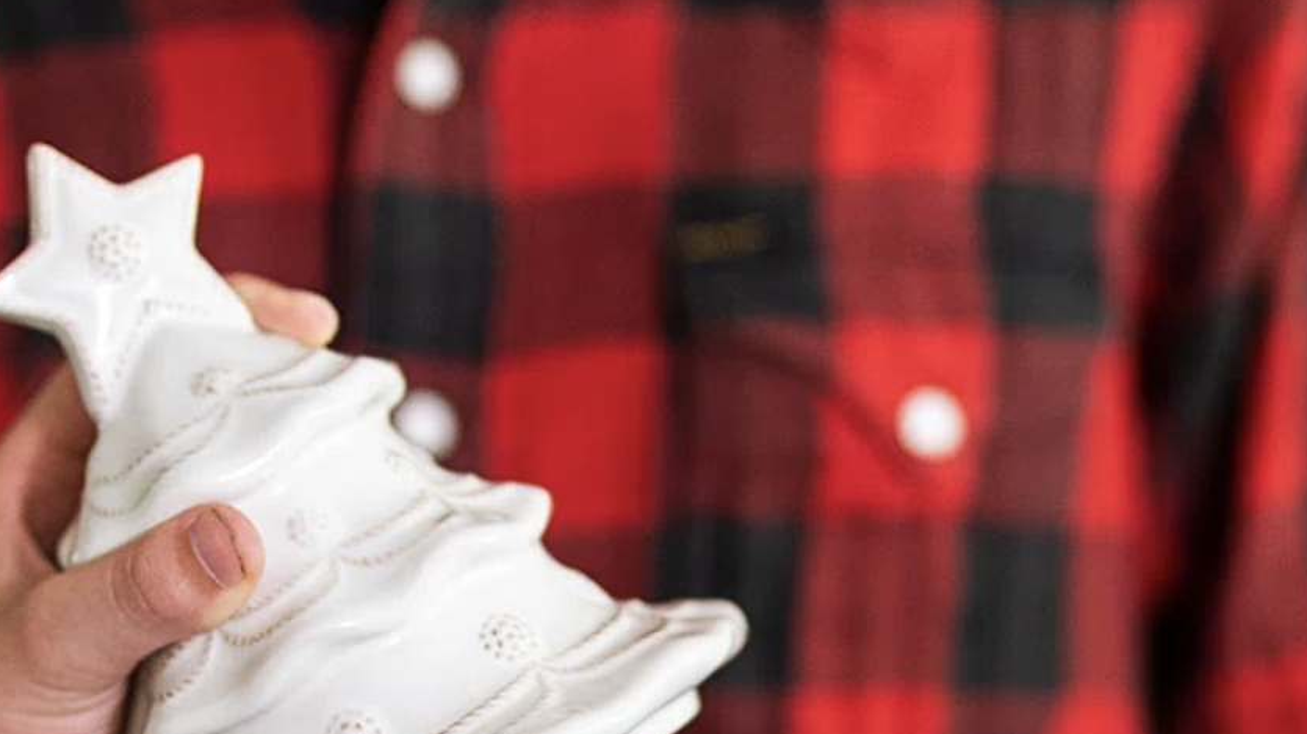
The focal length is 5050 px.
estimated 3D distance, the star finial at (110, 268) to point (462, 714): 0.11 meters
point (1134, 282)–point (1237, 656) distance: 0.10 meters
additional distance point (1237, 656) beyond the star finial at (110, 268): 0.36 meters
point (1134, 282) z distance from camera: 1.30 meters
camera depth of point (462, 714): 0.91 meters
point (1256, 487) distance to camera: 1.29 meters
